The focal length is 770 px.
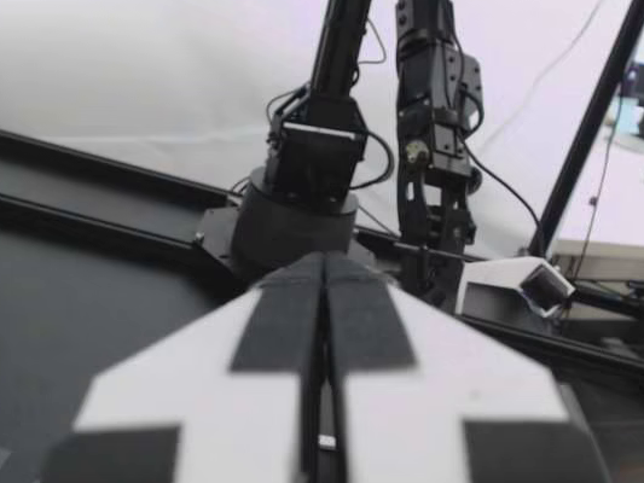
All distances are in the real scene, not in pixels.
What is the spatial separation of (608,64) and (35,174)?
0.692 meters

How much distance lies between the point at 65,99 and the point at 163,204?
0.257 meters

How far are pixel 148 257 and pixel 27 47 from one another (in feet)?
1.323

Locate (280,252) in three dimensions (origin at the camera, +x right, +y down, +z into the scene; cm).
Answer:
(-4.1, 1.1, 76.8)

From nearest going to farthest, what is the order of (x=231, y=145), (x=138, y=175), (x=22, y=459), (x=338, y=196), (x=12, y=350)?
1. (x=22, y=459)
2. (x=12, y=350)
3. (x=338, y=196)
4. (x=138, y=175)
5. (x=231, y=145)

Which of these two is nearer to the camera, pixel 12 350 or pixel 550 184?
pixel 12 350

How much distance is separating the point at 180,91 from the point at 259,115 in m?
0.117

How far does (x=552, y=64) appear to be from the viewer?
1.002 metres

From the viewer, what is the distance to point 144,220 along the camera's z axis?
865mm

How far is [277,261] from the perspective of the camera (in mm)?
773

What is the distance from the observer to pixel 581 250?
1.161m

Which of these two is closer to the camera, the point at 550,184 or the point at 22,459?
the point at 22,459

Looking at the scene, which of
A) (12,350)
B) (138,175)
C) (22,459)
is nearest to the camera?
(22,459)

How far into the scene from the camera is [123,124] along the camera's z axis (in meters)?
1.083

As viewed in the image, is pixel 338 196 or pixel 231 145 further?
pixel 231 145

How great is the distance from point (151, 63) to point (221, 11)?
0.393 feet

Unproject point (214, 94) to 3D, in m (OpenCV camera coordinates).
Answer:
(-0.153, -0.209, 1.098)

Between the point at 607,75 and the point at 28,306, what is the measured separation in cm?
69.8

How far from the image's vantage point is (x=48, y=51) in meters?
1.019

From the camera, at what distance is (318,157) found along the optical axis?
74.0 cm

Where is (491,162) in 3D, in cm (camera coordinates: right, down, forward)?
(23.4, -11.0, 106.3)

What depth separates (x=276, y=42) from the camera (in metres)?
1.082

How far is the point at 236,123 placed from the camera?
1.121 meters
